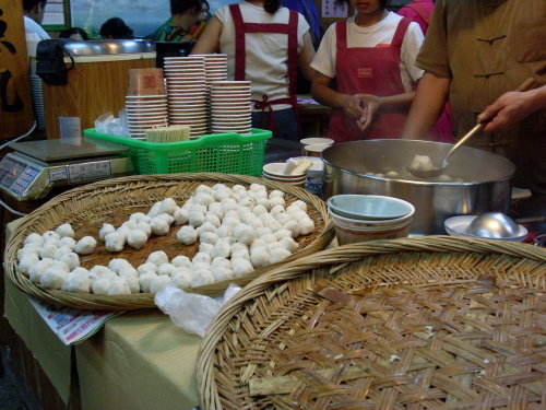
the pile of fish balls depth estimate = 6 ft
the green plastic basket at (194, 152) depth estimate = 8 ft
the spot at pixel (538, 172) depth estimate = 8 ft
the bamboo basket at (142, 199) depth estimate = 7 ft
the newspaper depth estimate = 5 ft
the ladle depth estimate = 7 ft
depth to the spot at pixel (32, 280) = 5 ft
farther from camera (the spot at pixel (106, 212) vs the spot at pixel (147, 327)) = The spot at pixel (106, 212)
